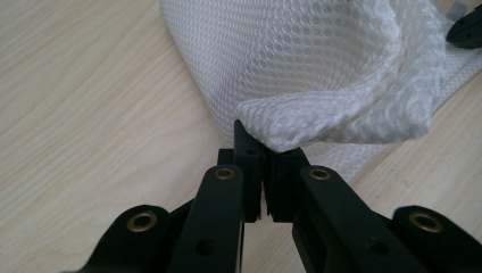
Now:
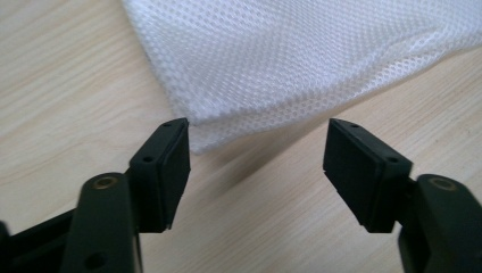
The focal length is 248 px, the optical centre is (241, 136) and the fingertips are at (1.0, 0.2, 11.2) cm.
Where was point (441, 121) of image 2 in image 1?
[378, 175]
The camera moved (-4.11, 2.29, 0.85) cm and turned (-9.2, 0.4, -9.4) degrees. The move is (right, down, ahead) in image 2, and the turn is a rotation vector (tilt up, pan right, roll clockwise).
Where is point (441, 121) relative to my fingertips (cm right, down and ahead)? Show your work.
Same point in image 1: (378, 175)
Lens distortion: small
Corrected for the turn = (378, 175) rotated by (9.2, -0.4, 9.4) degrees = (368, 156)
Parallax in x = 368 - 441 = -73 px
Pixels from centre = 368 - 241 = 127 px
Depth = (focal length * move right - pixels from centre * move ahead) / parallax = (248 * (-4.11) - 127 * 0.85) / (-73) = (-1019.28 - 107.95) / (-73) = -1127.23 / (-73) = 15.4 cm
Right of the camera ≈ 12.6 cm
Down from the camera ≈ -1.0 cm
From the fingertips = (right, down, depth) - fingertips = (12.6, -1.0, 15.4) - (1.0, 0.2, 11.2) = (11.6, -1.2, 4.2) cm
Would the fingertips close on that exact spot? no
